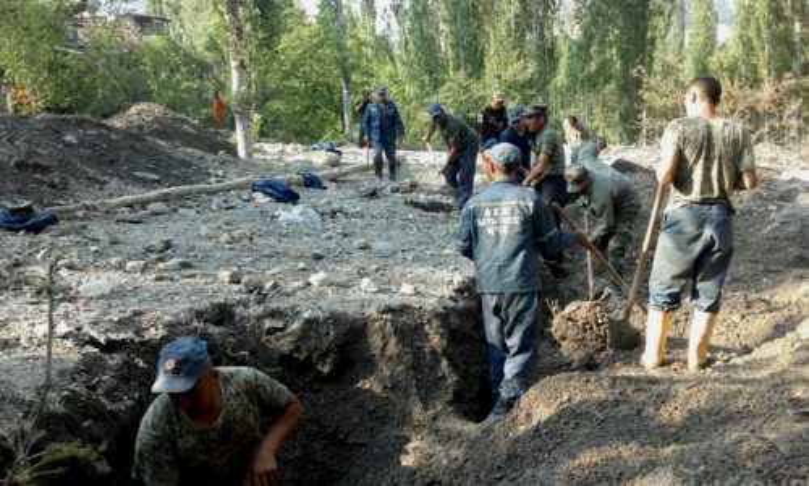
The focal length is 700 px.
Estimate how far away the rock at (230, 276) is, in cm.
526.2
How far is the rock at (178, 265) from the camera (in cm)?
559.4
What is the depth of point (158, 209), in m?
8.105
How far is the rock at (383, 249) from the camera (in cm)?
680.9
